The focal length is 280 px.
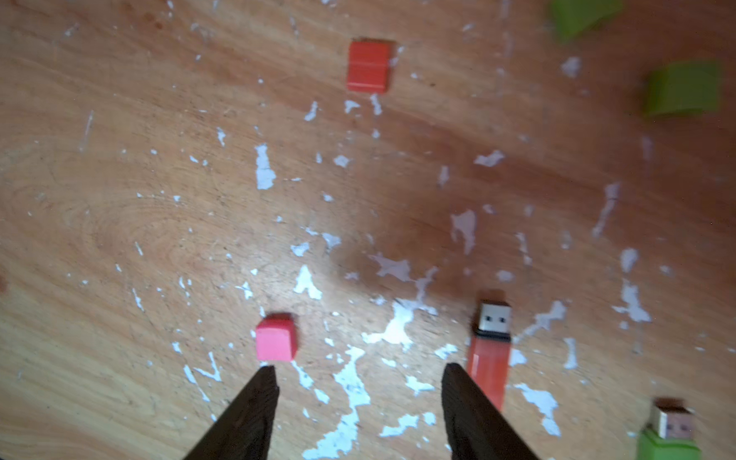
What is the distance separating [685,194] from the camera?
119mm

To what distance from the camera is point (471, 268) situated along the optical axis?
0.132 meters

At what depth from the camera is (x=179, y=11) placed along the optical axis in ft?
0.403

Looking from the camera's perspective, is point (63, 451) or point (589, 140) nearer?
point (589, 140)

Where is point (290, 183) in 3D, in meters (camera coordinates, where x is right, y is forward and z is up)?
(-0.037, 0.132, 0.021)

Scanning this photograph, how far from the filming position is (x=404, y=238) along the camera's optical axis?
0.132 m

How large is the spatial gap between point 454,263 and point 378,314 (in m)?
0.044

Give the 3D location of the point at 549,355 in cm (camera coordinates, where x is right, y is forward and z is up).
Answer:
(8.6, 13.6, -5.5)

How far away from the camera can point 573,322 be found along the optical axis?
0.434ft

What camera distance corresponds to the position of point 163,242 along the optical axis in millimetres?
143

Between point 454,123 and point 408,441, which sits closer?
point 454,123

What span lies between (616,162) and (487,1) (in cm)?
8.2

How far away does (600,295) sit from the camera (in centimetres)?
12.9

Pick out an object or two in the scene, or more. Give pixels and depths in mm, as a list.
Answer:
- orange drive [489, 358]: 130 mm
- green drive [668, 444]: 132 mm
- orange cap [369, 66]: 114 mm
- pink cap [275, 337]: 138 mm

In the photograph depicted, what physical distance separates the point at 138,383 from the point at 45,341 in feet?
0.200

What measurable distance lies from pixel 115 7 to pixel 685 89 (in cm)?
24.2

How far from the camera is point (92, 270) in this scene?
0.493 feet

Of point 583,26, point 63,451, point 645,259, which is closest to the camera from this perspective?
point 583,26
